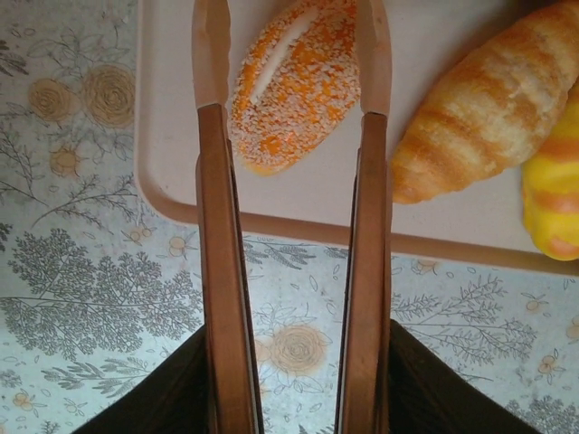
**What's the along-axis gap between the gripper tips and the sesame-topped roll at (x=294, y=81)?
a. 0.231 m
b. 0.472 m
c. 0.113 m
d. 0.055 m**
c

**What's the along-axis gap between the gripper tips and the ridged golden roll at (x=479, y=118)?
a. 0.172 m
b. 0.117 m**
b

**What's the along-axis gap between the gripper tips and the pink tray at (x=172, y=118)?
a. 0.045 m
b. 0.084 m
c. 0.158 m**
c

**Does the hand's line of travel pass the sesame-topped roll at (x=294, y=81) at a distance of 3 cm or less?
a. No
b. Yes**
a

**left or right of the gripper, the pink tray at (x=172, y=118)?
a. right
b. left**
b

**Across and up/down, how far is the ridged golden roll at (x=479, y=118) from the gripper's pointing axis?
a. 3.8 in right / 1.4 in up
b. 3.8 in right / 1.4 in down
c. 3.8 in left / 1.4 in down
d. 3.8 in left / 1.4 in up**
a

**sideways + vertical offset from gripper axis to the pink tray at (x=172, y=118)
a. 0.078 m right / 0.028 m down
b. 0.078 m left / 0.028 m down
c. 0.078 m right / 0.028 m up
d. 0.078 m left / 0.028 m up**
d

